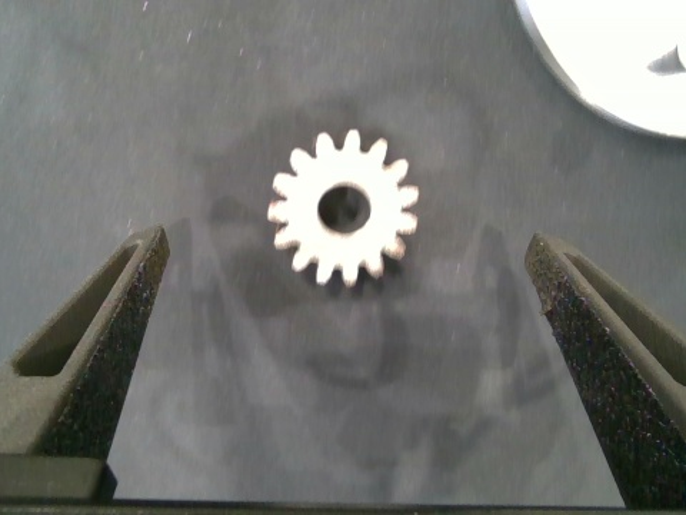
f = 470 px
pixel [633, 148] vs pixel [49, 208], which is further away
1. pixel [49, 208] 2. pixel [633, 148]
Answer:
2. pixel [633, 148]
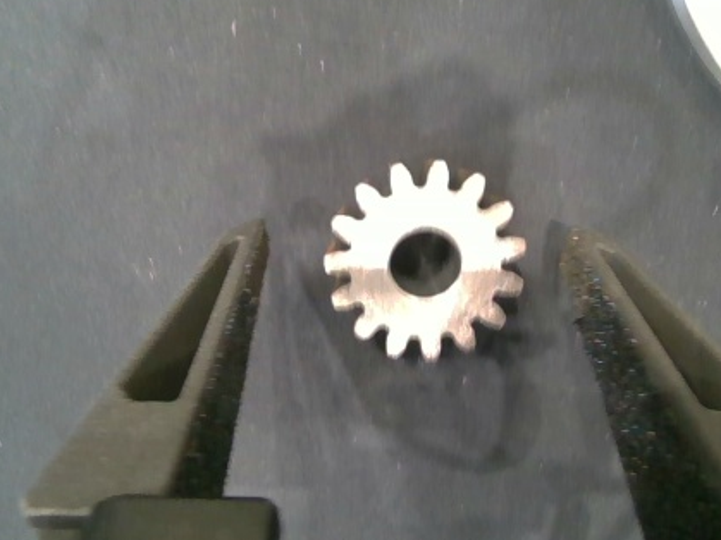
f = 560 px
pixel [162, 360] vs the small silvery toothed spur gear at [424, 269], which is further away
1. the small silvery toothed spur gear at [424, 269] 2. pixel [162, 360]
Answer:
1. the small silvery toothed spur gear at [424, 269]
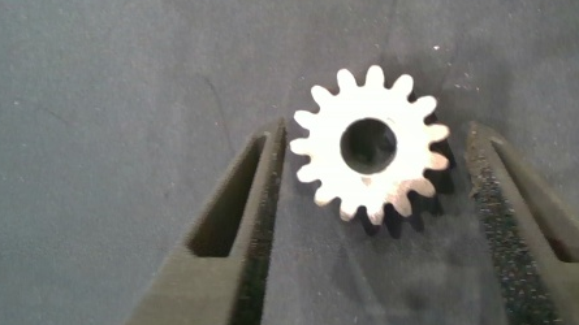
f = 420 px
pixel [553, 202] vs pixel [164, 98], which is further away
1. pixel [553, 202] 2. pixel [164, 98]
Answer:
2. pixel [164, 98]
